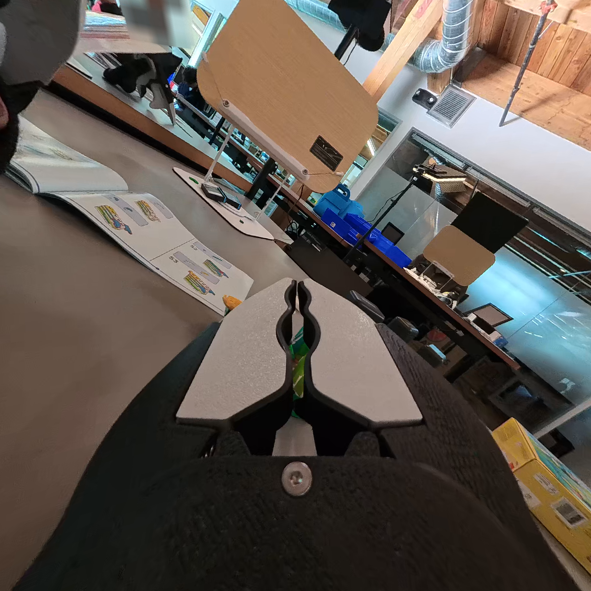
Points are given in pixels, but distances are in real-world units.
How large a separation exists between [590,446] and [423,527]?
557.7 cm

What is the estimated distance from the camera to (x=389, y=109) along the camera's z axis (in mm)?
3783

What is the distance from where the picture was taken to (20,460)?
0.327 feet

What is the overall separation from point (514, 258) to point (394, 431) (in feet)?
13.72

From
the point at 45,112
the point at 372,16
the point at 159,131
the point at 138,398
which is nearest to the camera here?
the point at 138,398

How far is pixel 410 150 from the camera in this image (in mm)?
3806

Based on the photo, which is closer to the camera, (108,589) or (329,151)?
(108,589)

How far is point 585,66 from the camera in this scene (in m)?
2.57

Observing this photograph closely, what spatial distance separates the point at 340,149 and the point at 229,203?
0.896 feet

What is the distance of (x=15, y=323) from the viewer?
0.445ft

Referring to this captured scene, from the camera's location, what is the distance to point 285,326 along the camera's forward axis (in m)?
0.10

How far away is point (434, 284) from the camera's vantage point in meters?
1.67

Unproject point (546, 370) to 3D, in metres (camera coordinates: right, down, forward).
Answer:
(3.003, 0.892, 3.073)

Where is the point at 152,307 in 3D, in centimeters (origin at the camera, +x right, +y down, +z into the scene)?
(-11.1, 0.9, 20.6)

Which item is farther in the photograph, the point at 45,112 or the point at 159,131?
the point at 159,131

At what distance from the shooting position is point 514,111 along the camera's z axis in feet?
10.13

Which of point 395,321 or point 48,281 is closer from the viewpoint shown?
point 48,281

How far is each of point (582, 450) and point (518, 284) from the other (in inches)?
100.48

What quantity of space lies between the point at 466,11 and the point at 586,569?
3.32m

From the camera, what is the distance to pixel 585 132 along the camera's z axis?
2.79m

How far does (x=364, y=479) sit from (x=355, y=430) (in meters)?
0.02

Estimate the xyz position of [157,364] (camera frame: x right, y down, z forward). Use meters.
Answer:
(-0.089, 0.044, 0.169)

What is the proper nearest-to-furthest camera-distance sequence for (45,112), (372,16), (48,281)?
(48,281), (45,112), (372,16)
